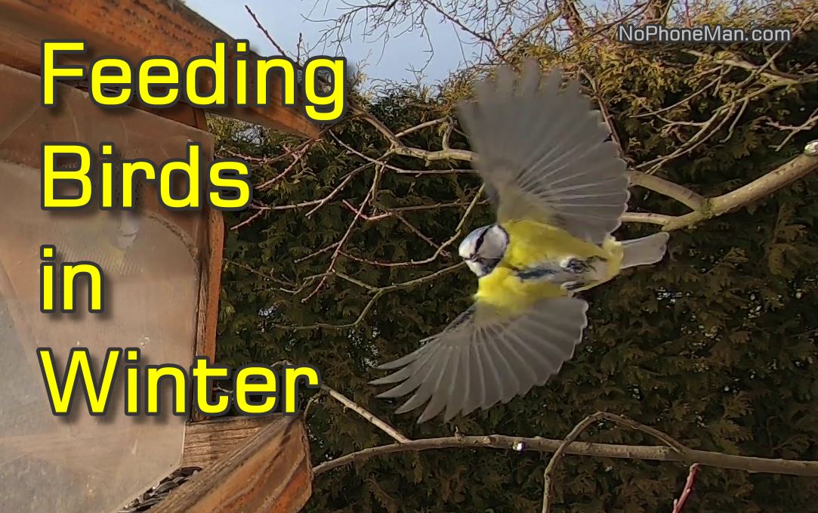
> From the camera, how far is the blue tit in flight? Roughly is fine. Reply in plain English.
The depth is 53 centimeters.
> Give an estimate of the overall length of the blue tit in flight. Roughly is fine. Reply in plain English.
I make the blue tit in flight about 18 centimeters.
> Say the depth of the wooden plank at (210, 280). Roughly is fine. Reply in plain English.
It's 48 centimeters away.
> What's the 3D distance the wooden plank at (210, 280) to the blue tit in flight at (528, 245)? Roughly is fine. Reply in plain English.
Around 17 centimeters.
